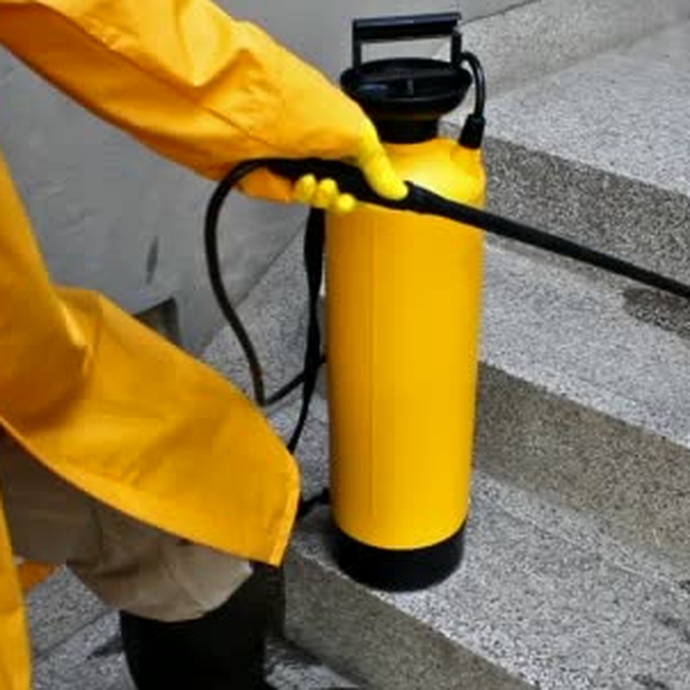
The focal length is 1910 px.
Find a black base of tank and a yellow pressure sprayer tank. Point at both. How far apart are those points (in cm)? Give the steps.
Black base of tank: pixel (398, 563), depth ≈ 210.2 cm
Yellow pressure sprayer tank: pixel (405, 325), depth ≈ 193.4 cm
Offset across the image ≈ 25.6 cm
Depth offset = 210.2 − 193.4 = 16.8 cm
Distance = √(offset across the image² + depth offset²) = √(25.6² + 16.8²) = 30.6 cm
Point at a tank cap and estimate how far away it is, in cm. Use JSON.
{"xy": [407, 78], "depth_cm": 184.2}
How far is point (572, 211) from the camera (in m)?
2.38
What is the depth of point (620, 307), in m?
2.36
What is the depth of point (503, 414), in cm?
224.6
